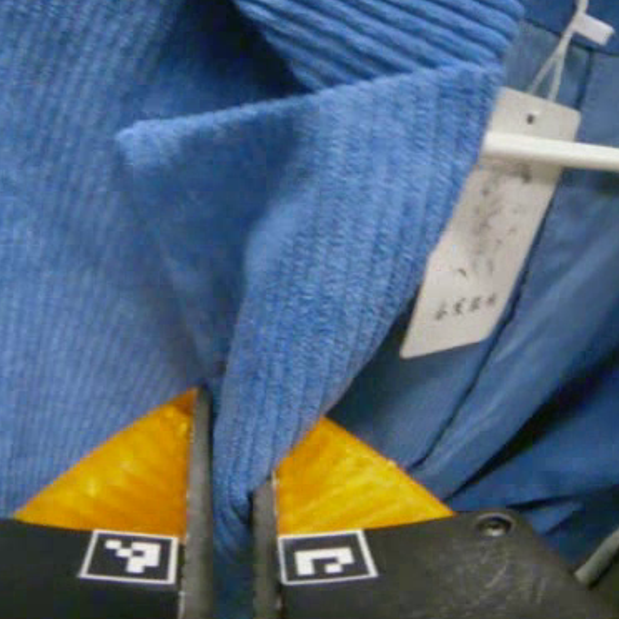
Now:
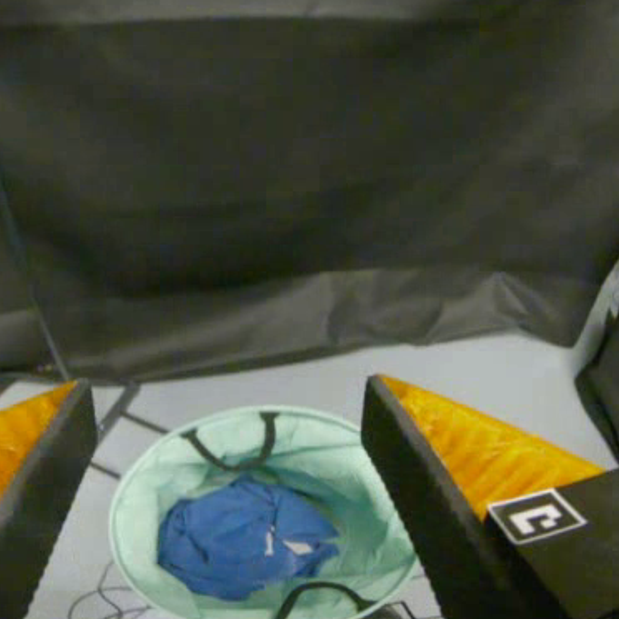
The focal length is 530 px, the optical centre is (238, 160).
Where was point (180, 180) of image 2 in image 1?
hidden
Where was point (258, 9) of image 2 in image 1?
hidden
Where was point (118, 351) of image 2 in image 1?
hidden
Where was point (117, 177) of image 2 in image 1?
hidden
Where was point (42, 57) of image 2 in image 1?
hidden
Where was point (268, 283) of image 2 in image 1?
hidden
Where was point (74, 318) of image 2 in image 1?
hidden
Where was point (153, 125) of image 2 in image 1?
hidden
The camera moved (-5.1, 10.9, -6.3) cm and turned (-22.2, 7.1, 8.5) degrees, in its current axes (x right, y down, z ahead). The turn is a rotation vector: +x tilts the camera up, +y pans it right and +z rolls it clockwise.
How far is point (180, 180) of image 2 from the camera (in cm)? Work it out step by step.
Same point in image 1: hidden, so can't triangulate
Depth ~ 76.5 cm
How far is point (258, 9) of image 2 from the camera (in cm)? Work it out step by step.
Same point in image 1: hidden, so can't triangulate
Depth ~ 62.0 cm
